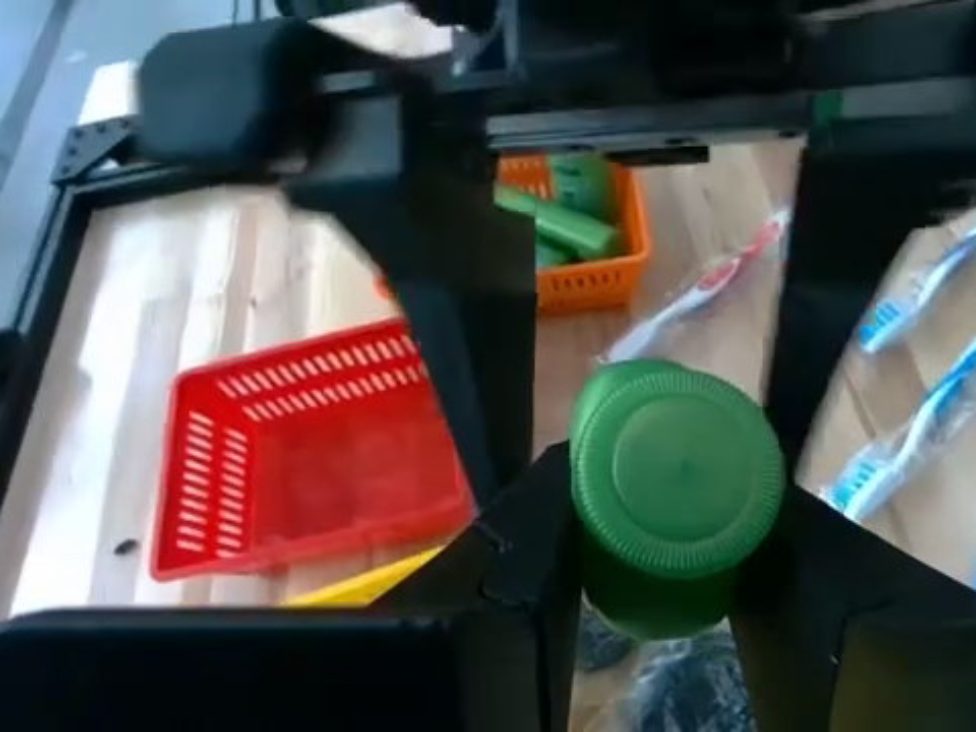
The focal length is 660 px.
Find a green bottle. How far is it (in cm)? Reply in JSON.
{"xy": [676, 456], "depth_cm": 7.5}
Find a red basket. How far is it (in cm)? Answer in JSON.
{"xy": [310, 466], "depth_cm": 37.6}
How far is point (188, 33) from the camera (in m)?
0.120
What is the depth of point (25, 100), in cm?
207.3
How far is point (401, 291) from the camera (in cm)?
12.9
